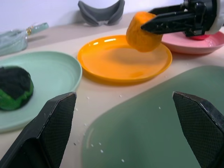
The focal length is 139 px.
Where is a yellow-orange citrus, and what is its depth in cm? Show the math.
Position in the image: (142, 31)
Edge pixels: (129, 25), (161, 39)
Size in pixels = sqrt((161 - 129)^2 + (39 - 25)^2) = 35 px
True size ≈ 6.2 cm
Depth = focal length * true size / size in pixels = 139 * 6.2 / 35 = 24.6 cm
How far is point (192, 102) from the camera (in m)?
0.08
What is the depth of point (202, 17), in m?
0.20
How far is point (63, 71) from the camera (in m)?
0.27
